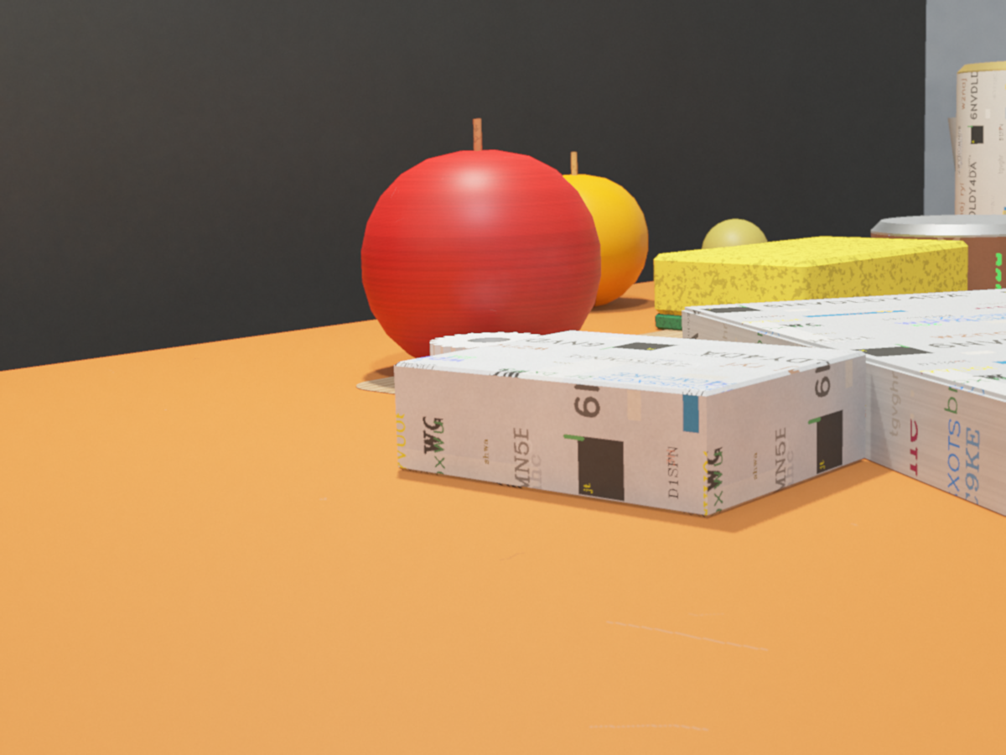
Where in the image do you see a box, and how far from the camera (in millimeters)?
[634, 418], 318 millimeters

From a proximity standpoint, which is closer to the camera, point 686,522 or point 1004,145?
point 686,522

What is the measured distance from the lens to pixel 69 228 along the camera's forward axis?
2.492 feet

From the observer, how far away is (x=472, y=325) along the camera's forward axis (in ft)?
1.568

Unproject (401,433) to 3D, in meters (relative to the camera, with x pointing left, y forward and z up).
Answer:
(0.024, 0.363, -0.013)

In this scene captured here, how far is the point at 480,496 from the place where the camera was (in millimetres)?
336

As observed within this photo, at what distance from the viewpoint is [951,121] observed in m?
0.985

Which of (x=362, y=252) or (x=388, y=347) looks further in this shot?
(x=388, y=347)

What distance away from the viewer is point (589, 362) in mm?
351

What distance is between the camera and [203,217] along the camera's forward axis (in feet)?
2.679

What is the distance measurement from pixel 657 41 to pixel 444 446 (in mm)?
777

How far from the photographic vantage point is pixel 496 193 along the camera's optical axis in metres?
0.476

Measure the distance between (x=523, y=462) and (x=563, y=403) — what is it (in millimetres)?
18

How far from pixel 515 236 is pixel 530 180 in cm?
2.2

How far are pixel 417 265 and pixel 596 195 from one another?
0.698 ft

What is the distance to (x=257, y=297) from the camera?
847 millimetres

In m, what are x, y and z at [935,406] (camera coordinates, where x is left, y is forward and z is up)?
(-0.091, 0.328, -0.006)

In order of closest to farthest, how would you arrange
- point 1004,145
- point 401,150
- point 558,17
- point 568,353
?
point 568,353, point 1004,145, point 401,150, point 558,17
